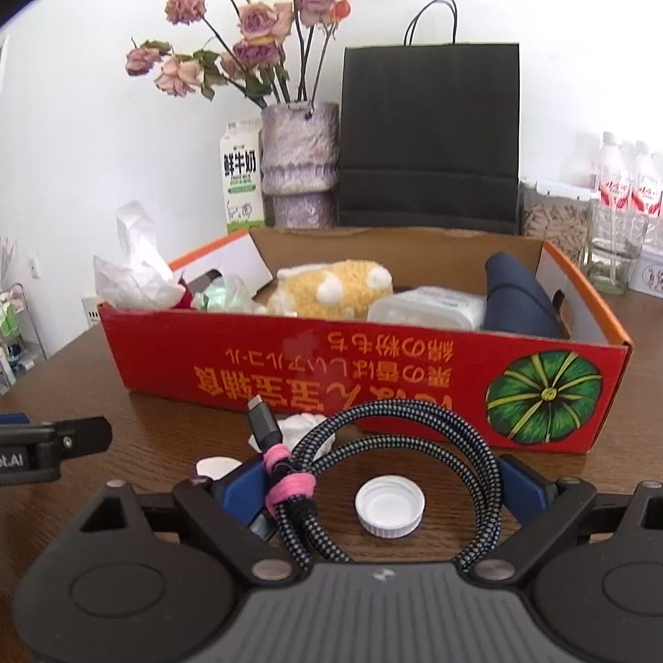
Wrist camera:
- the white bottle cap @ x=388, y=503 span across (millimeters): 30
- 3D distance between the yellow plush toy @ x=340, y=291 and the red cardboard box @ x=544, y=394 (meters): 0.15
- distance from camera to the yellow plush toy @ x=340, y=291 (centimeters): 25
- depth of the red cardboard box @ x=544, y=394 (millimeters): 176
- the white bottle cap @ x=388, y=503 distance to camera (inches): 6
